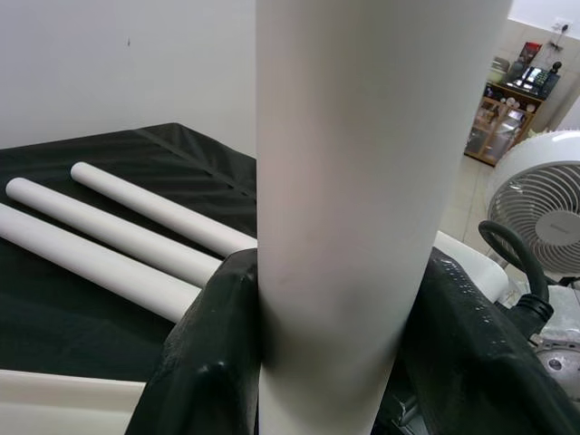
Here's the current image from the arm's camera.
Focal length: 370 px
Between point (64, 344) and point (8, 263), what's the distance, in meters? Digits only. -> 0.11
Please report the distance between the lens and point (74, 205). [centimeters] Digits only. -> 38
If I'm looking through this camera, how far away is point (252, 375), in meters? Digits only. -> 0.07
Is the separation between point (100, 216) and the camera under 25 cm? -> No.
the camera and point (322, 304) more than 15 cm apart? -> No.
